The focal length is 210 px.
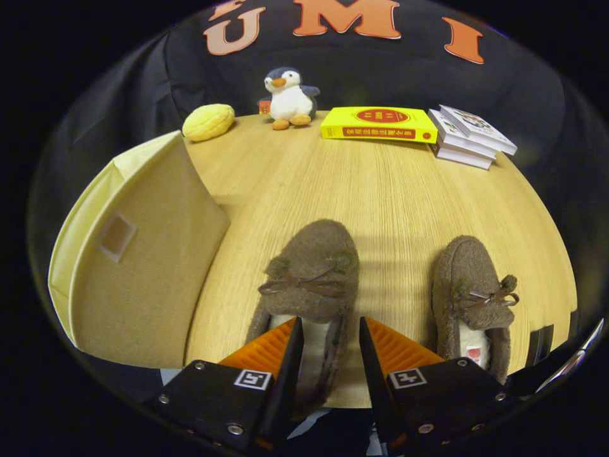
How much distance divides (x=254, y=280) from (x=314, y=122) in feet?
1.61

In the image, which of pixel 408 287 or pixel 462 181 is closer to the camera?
pixel 408 287

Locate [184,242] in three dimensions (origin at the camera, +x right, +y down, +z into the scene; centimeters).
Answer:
(-13.8, 1.6, 21.0)

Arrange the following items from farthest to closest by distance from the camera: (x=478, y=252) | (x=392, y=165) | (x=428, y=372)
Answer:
1. (x=392, y=165)
2. (x=478, y=252)
3. (x=428, y=372)

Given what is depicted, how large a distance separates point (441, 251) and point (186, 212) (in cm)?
31.9

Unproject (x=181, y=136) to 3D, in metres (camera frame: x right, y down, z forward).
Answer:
(-0.134, -0.111, 0.173)

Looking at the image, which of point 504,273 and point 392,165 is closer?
point 504,273

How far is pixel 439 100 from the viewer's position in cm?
45.2

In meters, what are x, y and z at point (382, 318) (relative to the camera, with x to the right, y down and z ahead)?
(0.082, 0.111, 0.194)

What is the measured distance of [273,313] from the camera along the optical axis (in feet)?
0.50

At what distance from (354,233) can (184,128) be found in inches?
23.61

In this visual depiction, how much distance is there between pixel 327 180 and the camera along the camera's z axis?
34.5 cm

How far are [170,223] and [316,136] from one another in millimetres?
394

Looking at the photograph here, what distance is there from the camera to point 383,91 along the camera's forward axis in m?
0.52

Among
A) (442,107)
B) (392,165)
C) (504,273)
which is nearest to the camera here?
(504,273)

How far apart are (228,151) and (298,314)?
0.48 m

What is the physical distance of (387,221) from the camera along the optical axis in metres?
0.28

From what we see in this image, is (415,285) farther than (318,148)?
No

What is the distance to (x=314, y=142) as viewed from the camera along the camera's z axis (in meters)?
0.43

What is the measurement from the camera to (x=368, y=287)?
0.22 meters

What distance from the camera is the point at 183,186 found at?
19.7 centimetres

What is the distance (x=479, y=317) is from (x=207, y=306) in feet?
0.96

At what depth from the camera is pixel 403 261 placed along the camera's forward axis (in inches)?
9.21
